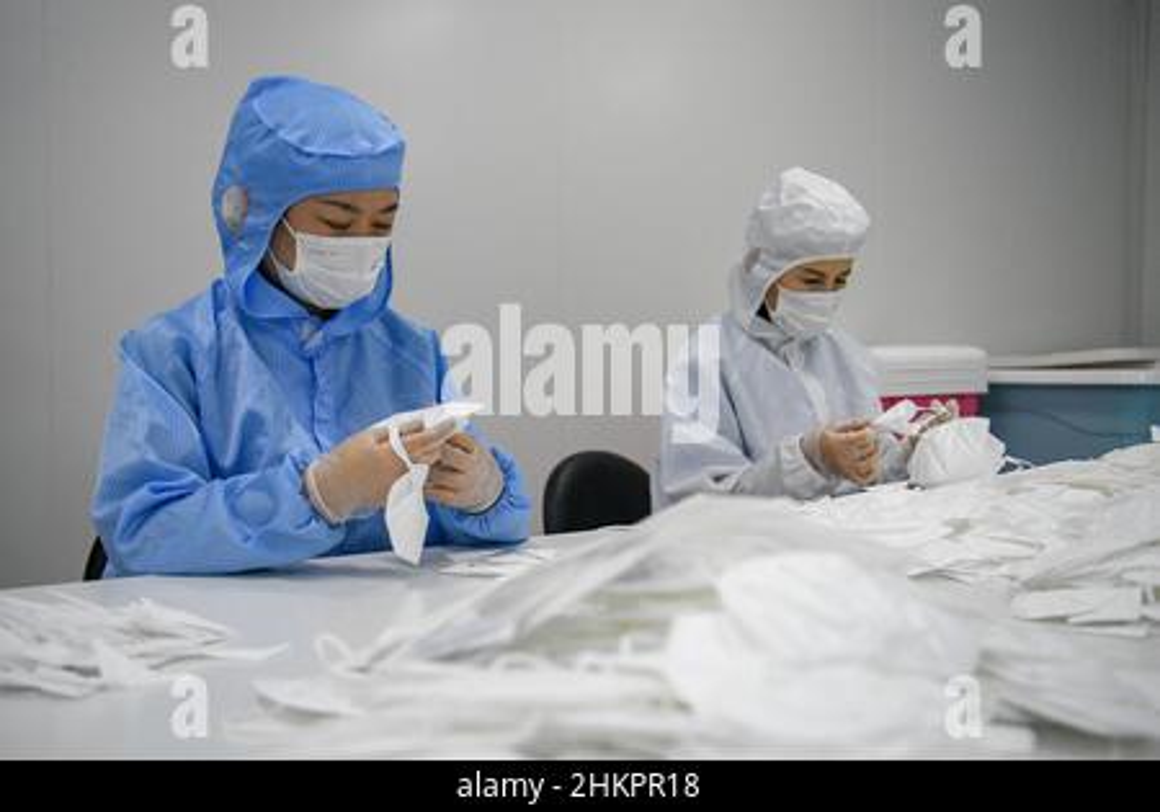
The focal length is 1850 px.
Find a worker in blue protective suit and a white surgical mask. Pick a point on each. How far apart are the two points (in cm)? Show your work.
Worker in blue protective suit: at (290, 372), depth ≈ 247.9 cm
White surgical mask: at (408, 506), depth ≈ 219.9 cm
Gap in the image plane ≈ 24.8 cm
Depth gap = 247.9 - 219.9 = 28.0 cm
Straight-line distance = √(gap in the image plane² + depth gap²) = √(24.8² + 28.0²) = 37.4 cm
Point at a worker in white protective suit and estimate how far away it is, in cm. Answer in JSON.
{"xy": [782, 367], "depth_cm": 322.3}
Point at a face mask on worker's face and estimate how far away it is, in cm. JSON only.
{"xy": [333, 269], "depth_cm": 242.7}
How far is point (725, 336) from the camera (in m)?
3.260
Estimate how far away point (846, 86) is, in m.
4.104
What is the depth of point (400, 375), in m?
2.616
